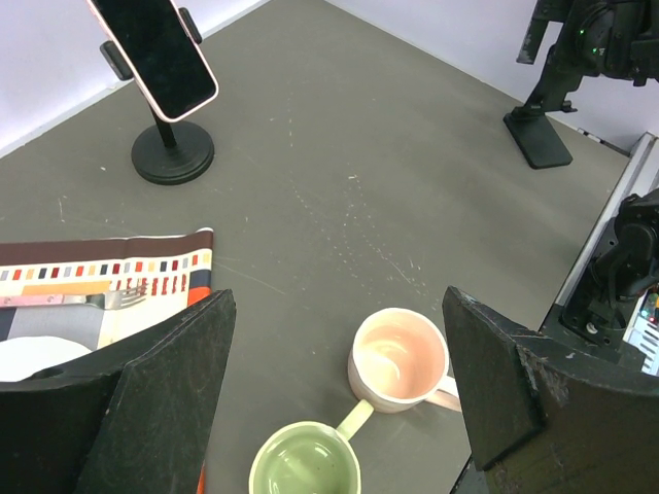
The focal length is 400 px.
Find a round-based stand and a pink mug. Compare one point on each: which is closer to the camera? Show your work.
Round-based stand: pixel (163, 165), depth: about 54.4 cm
Pink mug: pixel (399, 355), depth: about 44.3 cm
Comparison: 44.3 < 54.4
Closer to the camera: pink mug
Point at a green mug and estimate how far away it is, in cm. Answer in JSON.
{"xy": [307, 457], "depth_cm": 38.5}
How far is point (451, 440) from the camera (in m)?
0.41
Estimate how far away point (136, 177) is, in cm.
55.2
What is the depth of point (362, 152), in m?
0.60
